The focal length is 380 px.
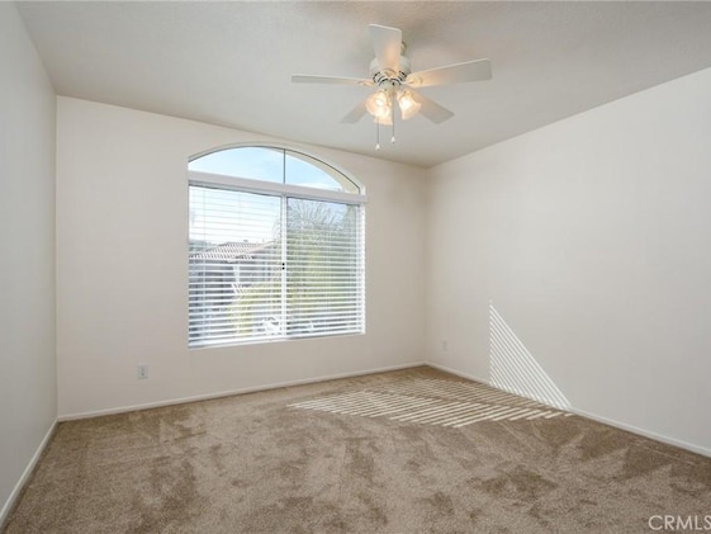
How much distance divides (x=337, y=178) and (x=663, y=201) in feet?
9.83

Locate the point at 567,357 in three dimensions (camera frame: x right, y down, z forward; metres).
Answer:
(1.83, 0.78, 3.22)

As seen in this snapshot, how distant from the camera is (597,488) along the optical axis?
2.01m

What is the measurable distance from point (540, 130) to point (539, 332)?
1.88 m

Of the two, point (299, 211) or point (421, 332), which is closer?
point (299, 211)

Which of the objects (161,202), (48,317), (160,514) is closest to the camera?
(160,514)

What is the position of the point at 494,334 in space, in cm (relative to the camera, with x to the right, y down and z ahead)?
(145, 70, 388)

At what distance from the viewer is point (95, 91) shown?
291 cm

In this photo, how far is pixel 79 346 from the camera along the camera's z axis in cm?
302

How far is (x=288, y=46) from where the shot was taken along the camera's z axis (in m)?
2.30

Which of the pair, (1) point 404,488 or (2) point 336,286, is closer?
(1) point 404,488

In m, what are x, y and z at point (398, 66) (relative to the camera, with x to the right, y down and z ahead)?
(0.24, -1.09, 2.05)

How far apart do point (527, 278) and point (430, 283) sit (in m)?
1.39

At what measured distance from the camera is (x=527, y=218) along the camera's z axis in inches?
141

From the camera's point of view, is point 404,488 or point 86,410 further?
point 86,410

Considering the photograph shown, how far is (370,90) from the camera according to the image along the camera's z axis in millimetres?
2832

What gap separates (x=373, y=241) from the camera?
176 inches

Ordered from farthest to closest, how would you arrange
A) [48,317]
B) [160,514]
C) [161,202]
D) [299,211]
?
[299,211], [161,202], [48,317], [160,514]

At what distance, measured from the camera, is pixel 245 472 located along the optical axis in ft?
7.26

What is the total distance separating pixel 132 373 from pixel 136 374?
31 millimetres

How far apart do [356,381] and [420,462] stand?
184 cm

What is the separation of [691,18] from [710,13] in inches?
3.1

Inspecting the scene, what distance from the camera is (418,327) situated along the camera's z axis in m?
4.80
